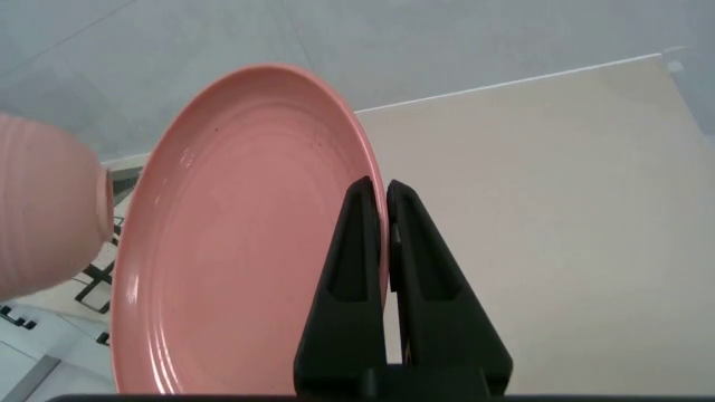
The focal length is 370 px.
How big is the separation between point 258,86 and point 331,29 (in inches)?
25.04

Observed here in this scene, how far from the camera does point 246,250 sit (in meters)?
0.163

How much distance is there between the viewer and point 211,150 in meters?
0.178

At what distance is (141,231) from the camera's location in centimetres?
18.4

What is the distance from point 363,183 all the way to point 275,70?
68 millimetres

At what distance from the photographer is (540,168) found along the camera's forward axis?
0.475 meters

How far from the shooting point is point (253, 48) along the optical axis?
80.9 cm

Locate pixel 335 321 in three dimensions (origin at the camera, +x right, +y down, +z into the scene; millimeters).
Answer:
(-3, 24, 72)

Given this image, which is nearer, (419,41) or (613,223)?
(613,223)

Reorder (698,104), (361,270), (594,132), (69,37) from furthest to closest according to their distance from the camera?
(69,37), (698,104), (594,132), (361,270)

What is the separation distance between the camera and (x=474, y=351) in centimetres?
6.8

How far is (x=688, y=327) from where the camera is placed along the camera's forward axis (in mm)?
284

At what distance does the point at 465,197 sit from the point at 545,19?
1.161 ft

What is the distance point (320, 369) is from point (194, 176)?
0.146 m

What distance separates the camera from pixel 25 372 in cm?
173.6

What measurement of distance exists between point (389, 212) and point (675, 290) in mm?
341

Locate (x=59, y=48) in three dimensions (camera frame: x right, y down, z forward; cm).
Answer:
(-80.2, -42.3, 99.2)

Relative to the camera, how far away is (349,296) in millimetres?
81

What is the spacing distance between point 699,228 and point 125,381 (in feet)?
1.543

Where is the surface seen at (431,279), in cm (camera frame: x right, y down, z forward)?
(1.9, 1.9, 8.6)

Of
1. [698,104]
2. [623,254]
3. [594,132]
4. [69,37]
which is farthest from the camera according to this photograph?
[69,37]

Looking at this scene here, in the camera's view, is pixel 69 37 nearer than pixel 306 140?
No
